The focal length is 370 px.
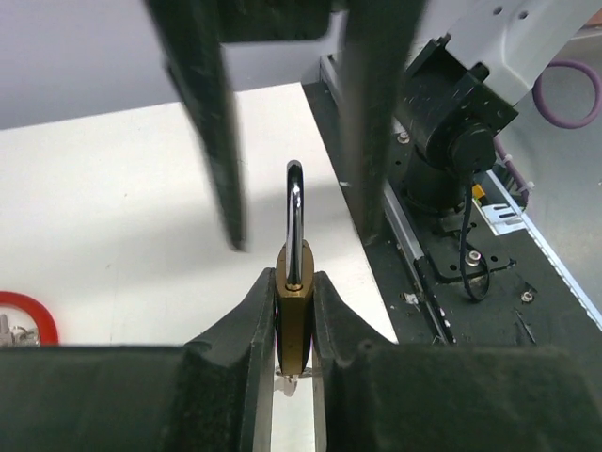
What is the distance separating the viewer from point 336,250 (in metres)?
0.358

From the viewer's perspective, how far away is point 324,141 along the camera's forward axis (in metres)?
0.465

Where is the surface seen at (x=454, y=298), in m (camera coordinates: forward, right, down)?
(0.320, 0.133, 0.060)

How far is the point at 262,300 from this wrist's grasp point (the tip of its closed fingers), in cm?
4.3

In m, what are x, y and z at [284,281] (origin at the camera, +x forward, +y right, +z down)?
(0.110, -0.006, 0.015)

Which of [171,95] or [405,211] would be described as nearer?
[405,211]

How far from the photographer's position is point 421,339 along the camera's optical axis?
31.8cm

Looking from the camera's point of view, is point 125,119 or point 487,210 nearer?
point 487,210

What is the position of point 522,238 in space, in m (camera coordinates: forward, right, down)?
(0.350, 0.211, 0.007)

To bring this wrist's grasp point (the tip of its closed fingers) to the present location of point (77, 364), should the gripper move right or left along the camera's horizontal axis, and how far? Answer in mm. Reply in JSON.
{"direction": "left", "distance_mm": 17}

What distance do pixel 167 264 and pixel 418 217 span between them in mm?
251

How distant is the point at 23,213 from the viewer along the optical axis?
0.403 meters

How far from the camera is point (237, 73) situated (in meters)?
0.562

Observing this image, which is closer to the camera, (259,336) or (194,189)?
(259,336)

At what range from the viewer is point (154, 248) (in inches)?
14.45

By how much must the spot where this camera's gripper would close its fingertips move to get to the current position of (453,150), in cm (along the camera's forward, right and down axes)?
(12.7, 11.8, -8.0)

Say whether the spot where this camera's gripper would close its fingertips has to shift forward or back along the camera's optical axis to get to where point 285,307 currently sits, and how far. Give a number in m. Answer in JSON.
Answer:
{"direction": "back", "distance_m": 0.043}

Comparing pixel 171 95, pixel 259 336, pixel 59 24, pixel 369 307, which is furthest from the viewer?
pixel 171 95

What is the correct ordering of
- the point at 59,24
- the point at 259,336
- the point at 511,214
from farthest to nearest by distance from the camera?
the point at 59,24
the point at 511,214
the point at 259,336

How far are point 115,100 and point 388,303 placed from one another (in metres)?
0.498

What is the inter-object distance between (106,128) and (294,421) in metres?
0.437

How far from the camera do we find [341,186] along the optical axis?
1.382 feet

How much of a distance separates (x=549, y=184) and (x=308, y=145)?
27.3cm

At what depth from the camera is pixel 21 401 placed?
0.032m

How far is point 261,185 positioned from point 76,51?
1.094 ft

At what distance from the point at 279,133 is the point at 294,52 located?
17.8 centimetres

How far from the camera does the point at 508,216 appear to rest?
0.371 metres
